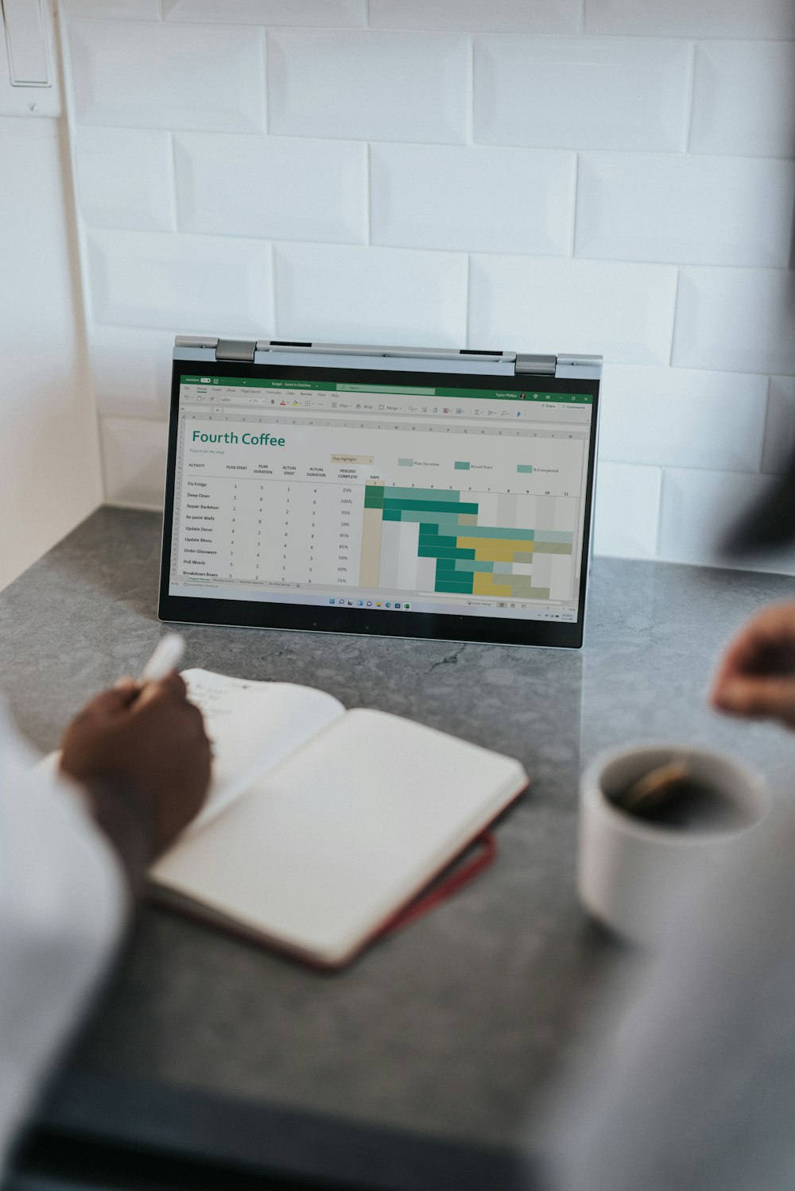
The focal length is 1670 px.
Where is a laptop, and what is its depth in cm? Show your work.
Pixel: (381, 489)
Endpoints: (169, 479), (591, 504)
Size in the image = √((591 − 169)² + (504 − 479)²) = 423 px
True size ≈ 29.6 cm
Depth = focal length × true size ÷ size in the image = 1670 × 29.6 ÷ 423 = 116.9 cm
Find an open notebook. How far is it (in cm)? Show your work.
Pixel: (324, 816)
Endpoints: (153, 870), (525, 777)
Size in the image = √((525 − 153)² + (870 − 777)²) = 383 px
True size ≈ 21.3 cm
Depth = focal length × true size ÷ size in the image = 1670 × 21.3 ÷ 383 = 92.9 cm
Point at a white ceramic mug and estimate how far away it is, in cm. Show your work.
Pixel: (651, 848)
Endpoints: (587, 907), (727, 758)
Size in the image = √((727 − 587)² + (907 − 758)²) = 204 px
True size ≈ 10.5 cm
Depth = focal length × true size ÷ size in the image = 1670 × 10.5 ÷ 204 = 86.0 cm
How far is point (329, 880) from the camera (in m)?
0.883
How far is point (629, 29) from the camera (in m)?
1.163
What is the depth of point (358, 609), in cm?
117.7
